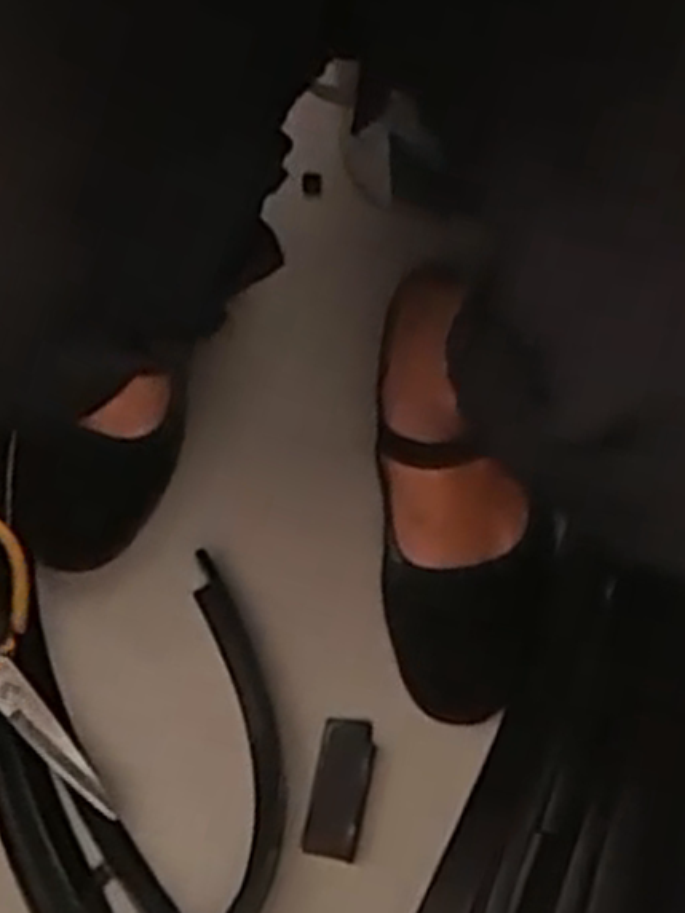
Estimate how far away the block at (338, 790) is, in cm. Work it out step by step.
Edge pixels: (354, 719), (326, 857)
Physical size ≈ 7.5 cm
Apparent size = sqrt((354 - 326)^2 + (857 - 719)^2) = 141 px
Focal length ≈ 1200 px
Distance = focal length * physical size / apparent size = 1200 * 7.5 / 141 = 63.8 cm
